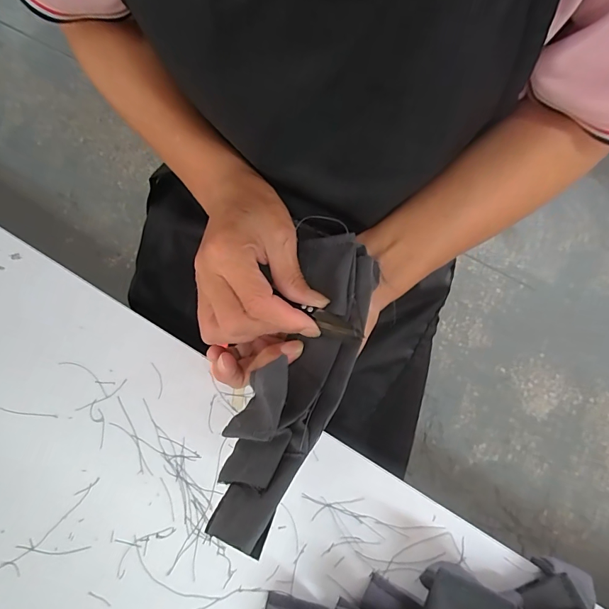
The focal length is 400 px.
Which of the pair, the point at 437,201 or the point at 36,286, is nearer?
the point at 437,201

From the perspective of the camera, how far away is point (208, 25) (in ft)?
0.586

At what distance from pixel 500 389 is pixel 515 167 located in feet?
3.437

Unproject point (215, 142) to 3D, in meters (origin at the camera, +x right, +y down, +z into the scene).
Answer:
(-0.061, -0.105, 0.270)

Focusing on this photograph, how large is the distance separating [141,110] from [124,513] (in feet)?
1.009

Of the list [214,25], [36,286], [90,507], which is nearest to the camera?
[214,25]

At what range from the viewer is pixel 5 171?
46.72 inches

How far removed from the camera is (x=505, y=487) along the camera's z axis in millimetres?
1090

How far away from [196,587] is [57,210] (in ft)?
4.209

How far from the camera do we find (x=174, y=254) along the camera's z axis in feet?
1.284

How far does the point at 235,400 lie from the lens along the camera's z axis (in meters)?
0.329

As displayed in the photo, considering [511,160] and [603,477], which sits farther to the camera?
[603,477]

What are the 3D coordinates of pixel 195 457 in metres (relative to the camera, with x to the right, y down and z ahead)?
(-0.090, 0.126, 0.307)

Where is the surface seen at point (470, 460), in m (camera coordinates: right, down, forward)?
(0.435, 0.425, 1.101)

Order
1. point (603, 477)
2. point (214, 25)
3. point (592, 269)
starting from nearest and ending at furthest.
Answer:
point (214, 25)
point (603, 477)
point (592, 269)

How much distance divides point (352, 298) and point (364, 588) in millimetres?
218

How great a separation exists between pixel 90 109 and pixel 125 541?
149.7 cm

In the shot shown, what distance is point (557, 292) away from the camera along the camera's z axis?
4.595 feet

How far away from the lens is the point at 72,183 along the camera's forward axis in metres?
1.266

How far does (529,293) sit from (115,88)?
4.496 ft

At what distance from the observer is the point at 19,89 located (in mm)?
1323

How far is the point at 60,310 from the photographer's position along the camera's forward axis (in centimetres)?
33.7
